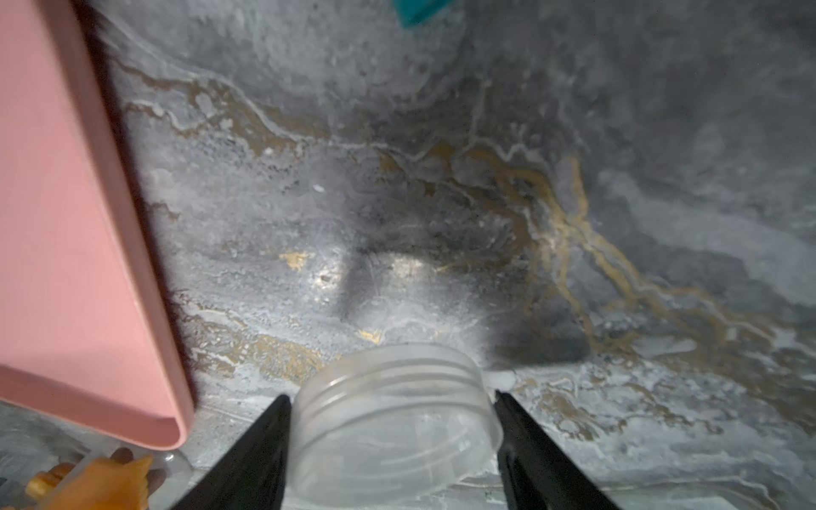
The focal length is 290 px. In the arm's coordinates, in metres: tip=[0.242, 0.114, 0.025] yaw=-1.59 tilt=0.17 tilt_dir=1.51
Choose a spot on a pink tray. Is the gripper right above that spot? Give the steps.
Pink tray: at (89, 355)
Where the gripper would land: (406, 364)
Offset right in the picture ≈ -0.169 m
Offset up in the picture ≈ -0.027 m (measured in the arm's xy plane; from this camera angle, the point appears above the landing spot)
Picture right, in the arm's axes = (cos(yaw), sin(yaw)) = (cos(-1.59), sin(-1.59)) = (-0.019, -1.000)
Picture up, in the arm's axes = (-sin(yaw), cos(yaw)) = (1.000, -0.019)
Move = offset right × picture right + offset up × picture up = -0.169 × (-0.019, -1.000) + (-0.027) × (1.000, -0.019) = (-0.024, 0.170) m
New position = tip + move = (0.242, 0.114) + (-0.024, 0.170) = (0.218, 0.284) m
Distance to move = √((-0.024)² + 0.170²) = 0.172 m
Lined up (within 0.02 m)? 0.172 ≥ 0.02, so no
